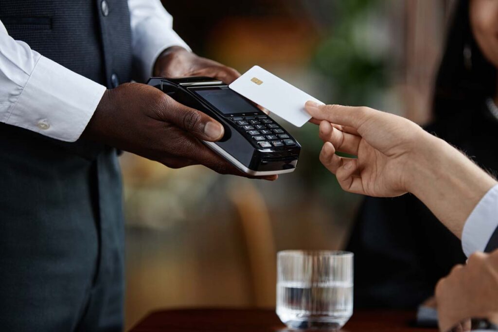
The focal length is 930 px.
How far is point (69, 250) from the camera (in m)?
1.045
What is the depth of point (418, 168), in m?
0.881
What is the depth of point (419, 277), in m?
1.375
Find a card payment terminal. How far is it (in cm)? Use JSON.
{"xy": [239, 125], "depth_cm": 90.7}
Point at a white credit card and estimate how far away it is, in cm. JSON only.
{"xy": [274, 95], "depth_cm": 95.1}
